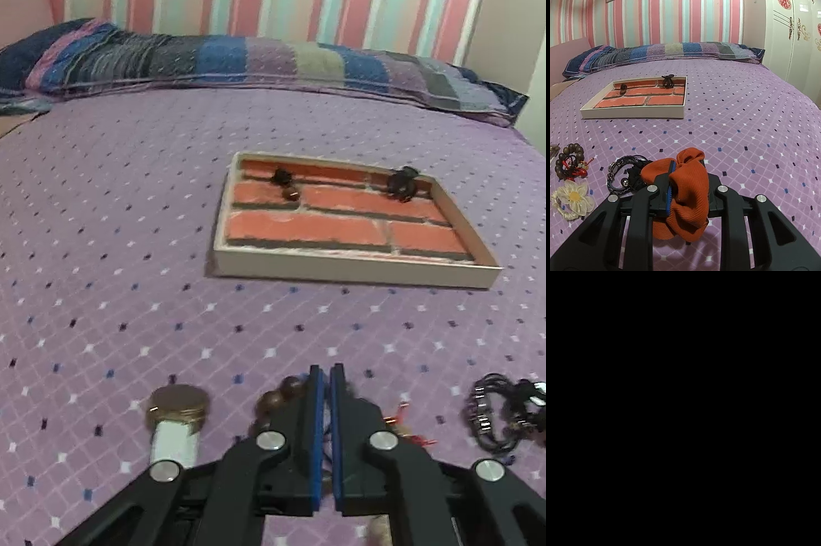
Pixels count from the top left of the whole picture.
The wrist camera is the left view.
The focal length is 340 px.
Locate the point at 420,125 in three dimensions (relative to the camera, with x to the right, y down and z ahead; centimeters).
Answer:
(41.7, -43.9, 87.2)

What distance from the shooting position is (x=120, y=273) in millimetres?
341

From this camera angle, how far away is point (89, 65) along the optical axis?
92.3cm

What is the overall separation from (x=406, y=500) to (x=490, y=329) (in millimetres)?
333

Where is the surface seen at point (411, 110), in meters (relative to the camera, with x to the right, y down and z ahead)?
(0.443, -0.551, 0.993)

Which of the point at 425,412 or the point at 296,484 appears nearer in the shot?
the point at 296,484

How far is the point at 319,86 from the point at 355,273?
90.4 cm

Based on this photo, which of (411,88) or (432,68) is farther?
(432,68)

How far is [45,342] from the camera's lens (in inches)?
10.35

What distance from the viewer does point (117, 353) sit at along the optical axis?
26.5 centimetres

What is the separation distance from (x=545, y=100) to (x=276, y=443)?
1.685 m

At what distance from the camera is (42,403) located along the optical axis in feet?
0.719

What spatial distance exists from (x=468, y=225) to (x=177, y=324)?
1.297 feet

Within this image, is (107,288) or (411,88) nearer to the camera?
(107,288)

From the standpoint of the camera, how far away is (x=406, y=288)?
35.4 centimetres

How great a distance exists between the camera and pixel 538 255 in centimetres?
43.0

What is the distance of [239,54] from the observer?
965 millimetres
